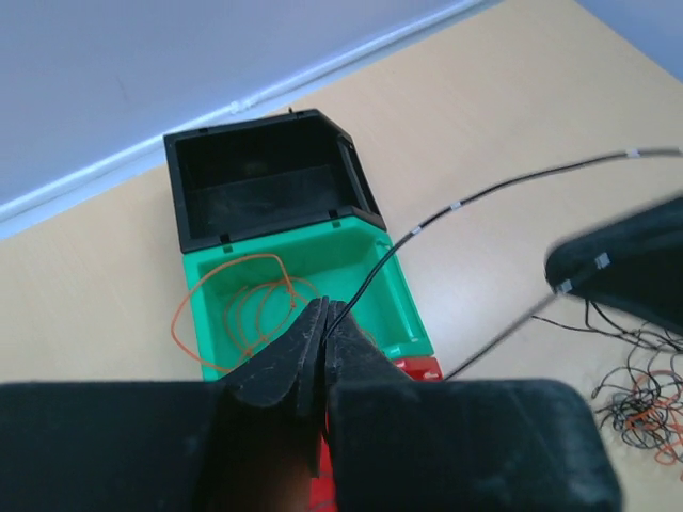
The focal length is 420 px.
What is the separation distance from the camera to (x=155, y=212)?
1.352 ft

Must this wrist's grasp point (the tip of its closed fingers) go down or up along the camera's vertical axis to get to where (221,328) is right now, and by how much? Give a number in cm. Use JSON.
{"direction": "down", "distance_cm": 3.9}

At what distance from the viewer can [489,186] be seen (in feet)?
1.52

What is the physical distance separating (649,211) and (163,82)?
1.403ft

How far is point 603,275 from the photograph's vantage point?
0.410ft

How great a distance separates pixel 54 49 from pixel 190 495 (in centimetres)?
41.2

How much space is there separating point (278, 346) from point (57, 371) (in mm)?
339

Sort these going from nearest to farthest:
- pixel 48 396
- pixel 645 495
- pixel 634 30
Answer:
pixel 48 396 < pixel 645 495 < pixel 634 30

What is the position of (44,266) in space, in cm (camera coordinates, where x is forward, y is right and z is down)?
(37.9, -27.6, 0.4)

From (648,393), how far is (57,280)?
0.55 meters

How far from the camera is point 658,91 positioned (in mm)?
555

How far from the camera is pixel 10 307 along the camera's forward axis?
0.36m

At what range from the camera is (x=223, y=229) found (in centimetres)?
40.8

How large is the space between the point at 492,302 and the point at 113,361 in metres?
0.35

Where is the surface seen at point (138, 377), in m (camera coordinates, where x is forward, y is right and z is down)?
(0.349, -0.174, 0.097)

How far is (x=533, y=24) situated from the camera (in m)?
0.59

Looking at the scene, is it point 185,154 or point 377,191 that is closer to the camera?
point 185,154

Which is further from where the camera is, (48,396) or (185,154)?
(185,154)

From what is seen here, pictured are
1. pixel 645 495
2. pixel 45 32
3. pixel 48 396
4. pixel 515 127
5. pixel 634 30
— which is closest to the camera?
pixel 48 396

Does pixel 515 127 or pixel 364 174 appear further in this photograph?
pixel 515 127

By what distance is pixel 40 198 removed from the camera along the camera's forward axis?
40.8 cm

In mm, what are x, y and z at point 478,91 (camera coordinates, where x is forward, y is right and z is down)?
(524, 169, -216)

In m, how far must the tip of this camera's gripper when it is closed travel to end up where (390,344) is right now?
0.23

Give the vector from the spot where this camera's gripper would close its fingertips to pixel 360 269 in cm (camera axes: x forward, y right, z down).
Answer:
(25.4, 2.1, -0.9)

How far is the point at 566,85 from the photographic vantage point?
544mm

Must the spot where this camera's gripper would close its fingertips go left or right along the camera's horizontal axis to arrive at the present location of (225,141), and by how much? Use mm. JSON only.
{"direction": "left", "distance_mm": 102}

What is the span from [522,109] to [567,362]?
0.31 metres
